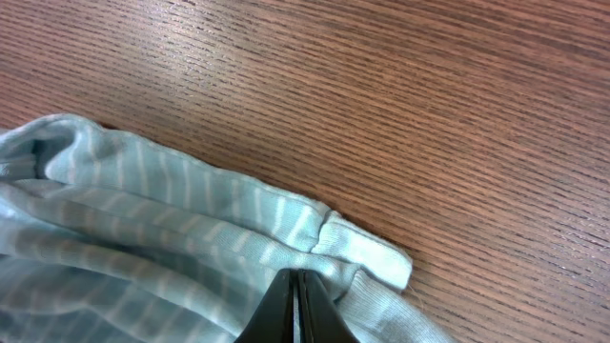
Need the camera-distance difference: point (x=75, y=187) minus point (x=374, y=46). Roughly is fine.
Answer: 25 mm
Need the camera-distance difference: point (x=43, y=274) minus point (x=413, y=82). Roughly is fine.
Answer: 32 mm
Give an estimate of the distance between point (x=374, y=46) and point (x=261, y=83). Roughly is fine.
Answer: 40 mm
